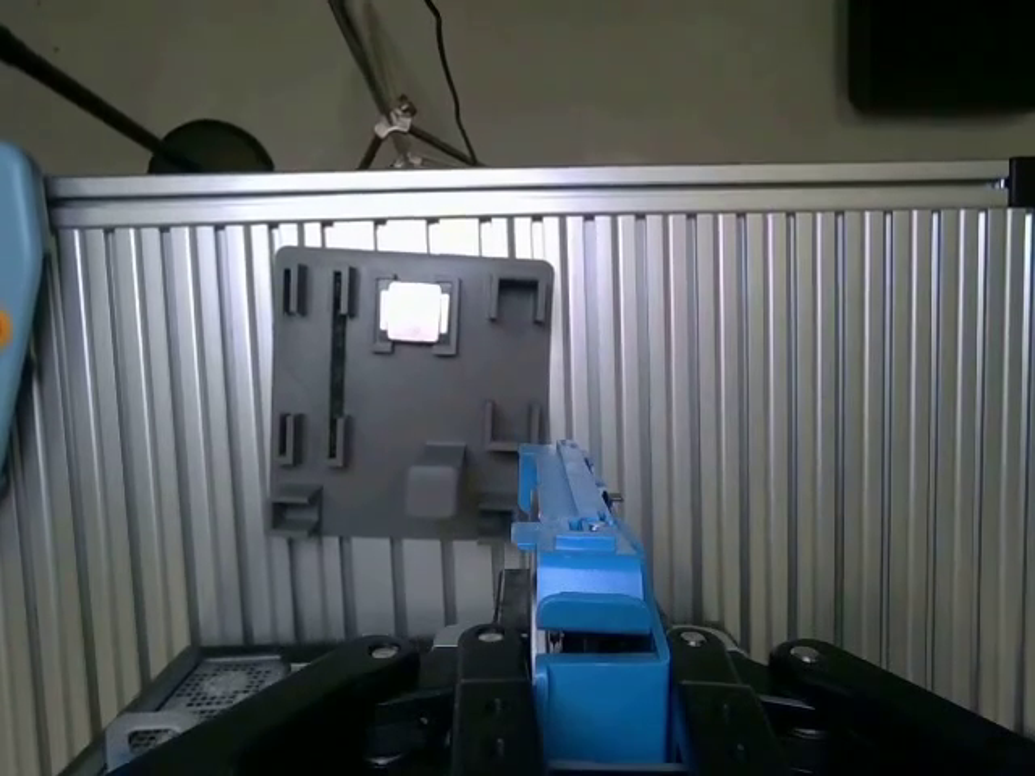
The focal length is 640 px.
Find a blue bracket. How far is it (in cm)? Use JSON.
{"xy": [602, 702], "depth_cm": 9.3}
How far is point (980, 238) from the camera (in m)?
0.509
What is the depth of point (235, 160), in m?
1.225
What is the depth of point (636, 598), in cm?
10.4
